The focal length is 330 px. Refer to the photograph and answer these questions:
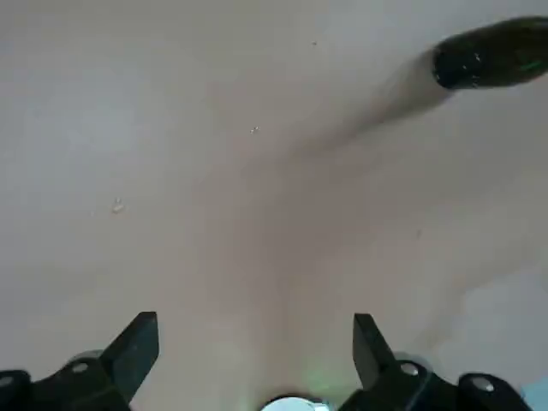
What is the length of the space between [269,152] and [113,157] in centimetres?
25.0

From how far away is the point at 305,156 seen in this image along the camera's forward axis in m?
0.569

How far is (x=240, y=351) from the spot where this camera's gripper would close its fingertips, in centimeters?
56.8

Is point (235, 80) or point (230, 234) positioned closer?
point (235, 80)

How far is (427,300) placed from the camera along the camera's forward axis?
2.280 feet

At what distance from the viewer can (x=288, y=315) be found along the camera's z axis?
659 mm

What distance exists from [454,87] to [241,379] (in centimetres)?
68.3

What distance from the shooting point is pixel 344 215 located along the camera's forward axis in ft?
2.005

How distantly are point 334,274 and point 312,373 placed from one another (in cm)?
23.9

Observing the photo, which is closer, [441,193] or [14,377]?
[14,377]

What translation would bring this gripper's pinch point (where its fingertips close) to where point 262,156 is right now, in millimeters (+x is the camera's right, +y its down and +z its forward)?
(-14, -141, 402)

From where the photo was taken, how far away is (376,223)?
624mm

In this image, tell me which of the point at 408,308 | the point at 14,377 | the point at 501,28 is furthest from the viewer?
the point at 408,308

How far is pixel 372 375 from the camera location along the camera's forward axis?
111mm

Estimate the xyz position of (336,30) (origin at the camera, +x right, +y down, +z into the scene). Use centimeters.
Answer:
(9.6, -28.1, 51.6)

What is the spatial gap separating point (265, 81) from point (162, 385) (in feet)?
2.022

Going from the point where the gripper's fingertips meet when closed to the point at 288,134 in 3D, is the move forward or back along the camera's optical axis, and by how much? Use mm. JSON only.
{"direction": "forward", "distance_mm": 398}

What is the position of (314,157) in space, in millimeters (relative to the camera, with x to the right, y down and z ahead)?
(67, -91, 571)

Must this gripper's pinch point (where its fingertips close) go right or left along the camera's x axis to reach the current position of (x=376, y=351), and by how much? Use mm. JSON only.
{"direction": "right", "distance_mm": 41}

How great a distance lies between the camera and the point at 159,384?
2.187 ft

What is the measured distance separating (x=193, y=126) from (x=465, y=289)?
637 mm

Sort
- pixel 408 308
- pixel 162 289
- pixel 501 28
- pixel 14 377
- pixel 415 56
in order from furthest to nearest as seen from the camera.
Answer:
1. pixel 408 308
2. pixel 162 289
3. pixel 415 56
4. pixel 501 28
5. pixel 14 377

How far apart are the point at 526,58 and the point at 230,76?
1.296ft

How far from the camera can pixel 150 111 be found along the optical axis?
51.5 centimetres

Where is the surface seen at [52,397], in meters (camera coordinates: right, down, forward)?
(-0.062, 0.052, 0.092)

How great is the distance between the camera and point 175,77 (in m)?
0.505

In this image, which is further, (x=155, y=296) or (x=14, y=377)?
(x=155, y=296)
